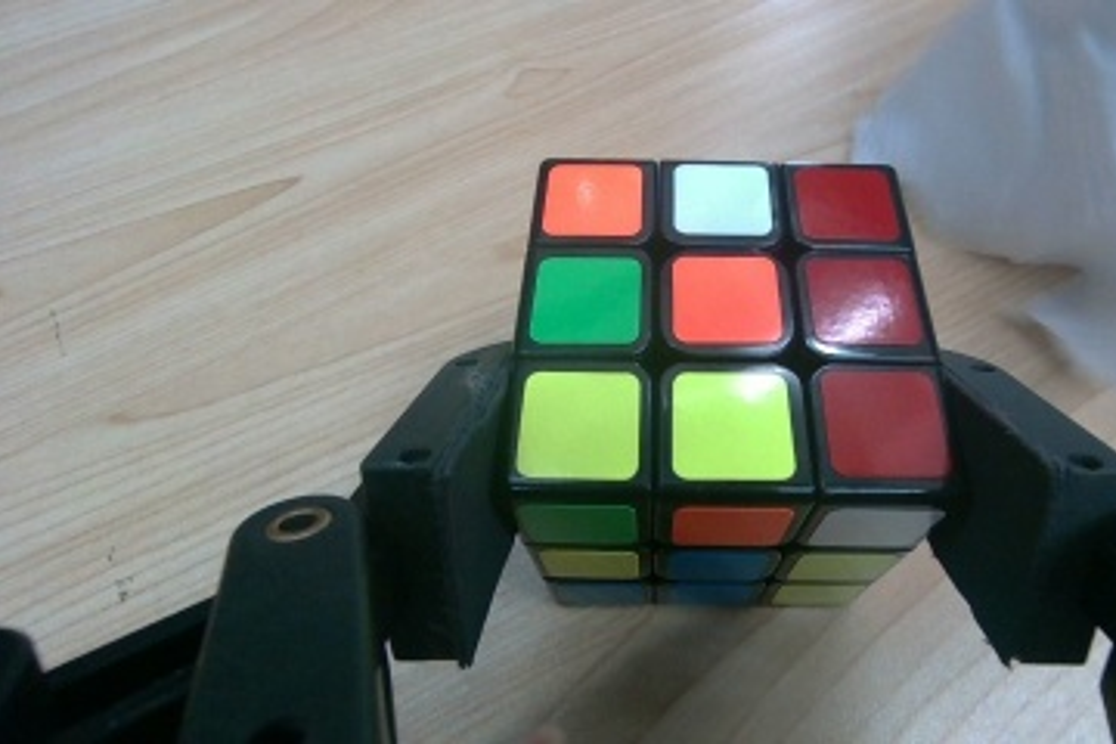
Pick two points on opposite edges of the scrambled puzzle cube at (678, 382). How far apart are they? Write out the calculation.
Actual size ~ 4.9 cm
Opposite edges: (516, 382), (937, 382)
Size in pixels = 937 - 516 = 421 px
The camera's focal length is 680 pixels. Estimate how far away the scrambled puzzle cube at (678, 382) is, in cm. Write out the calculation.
Depth = focal length * actual size / size in pixels = 680 * 4.9 / 421 = 7.9 cm
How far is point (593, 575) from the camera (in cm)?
9.6
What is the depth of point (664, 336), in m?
0.079
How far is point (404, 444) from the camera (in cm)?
6.8
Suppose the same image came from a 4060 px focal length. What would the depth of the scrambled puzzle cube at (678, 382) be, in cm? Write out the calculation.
Depth = focal length * actual size / size in pixels = 4060 * 4.9 / 421 = 47.3 cm
